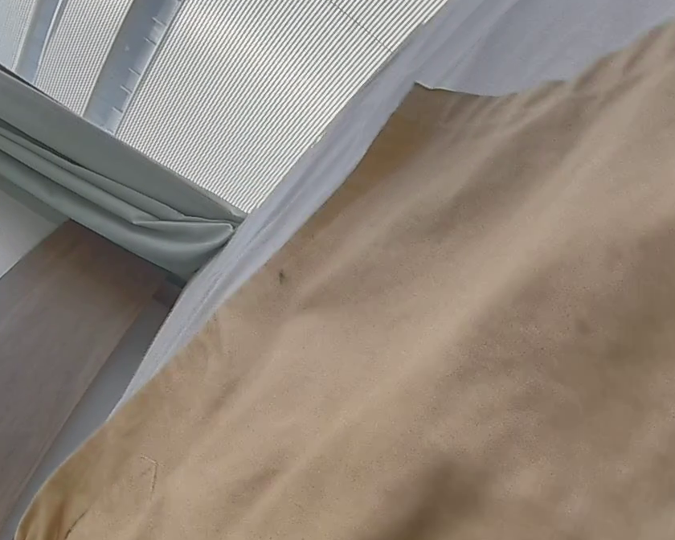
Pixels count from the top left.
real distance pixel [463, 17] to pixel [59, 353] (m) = 1.10
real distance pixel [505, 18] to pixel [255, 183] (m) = 1.01
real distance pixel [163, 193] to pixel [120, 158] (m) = 0.16
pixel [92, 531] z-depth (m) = 0.21
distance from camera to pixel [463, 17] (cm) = 48
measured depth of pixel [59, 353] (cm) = 92
